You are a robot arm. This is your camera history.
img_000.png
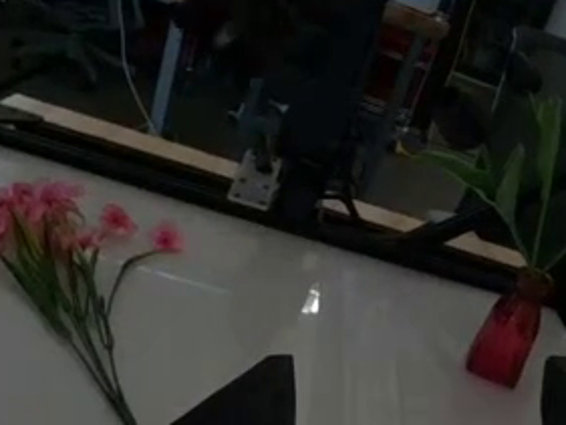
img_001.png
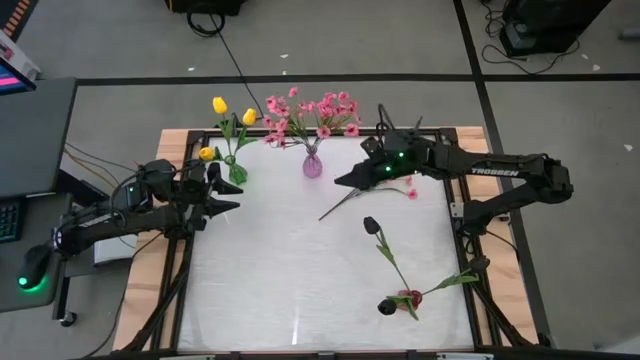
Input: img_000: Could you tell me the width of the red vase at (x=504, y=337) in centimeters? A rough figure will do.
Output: It's about 5 centimetres across.
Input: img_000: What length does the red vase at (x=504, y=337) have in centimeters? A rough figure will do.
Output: It's 12 centimetres long.
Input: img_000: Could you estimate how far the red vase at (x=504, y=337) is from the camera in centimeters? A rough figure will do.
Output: That's 62 centimetres.
